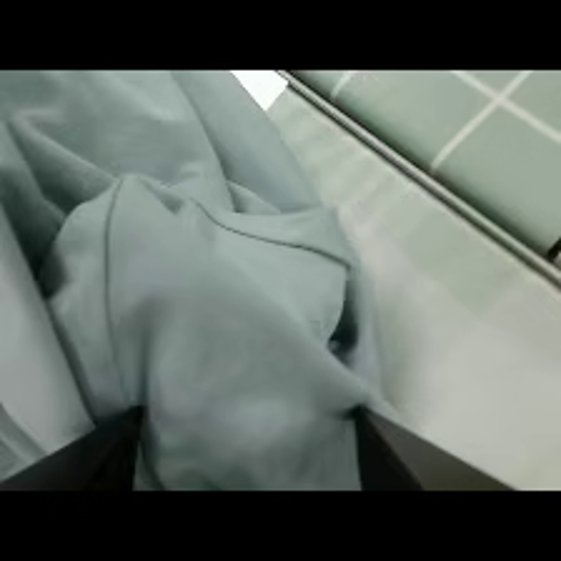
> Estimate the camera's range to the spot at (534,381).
18.4 centimeters
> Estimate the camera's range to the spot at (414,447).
15.9 centimeters
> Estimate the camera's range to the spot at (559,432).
17.7 centimeters
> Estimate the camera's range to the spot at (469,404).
18.9 centimeters
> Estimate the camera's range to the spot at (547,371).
18.4 centimeters
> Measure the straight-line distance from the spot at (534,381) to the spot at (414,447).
5.4 centimeters
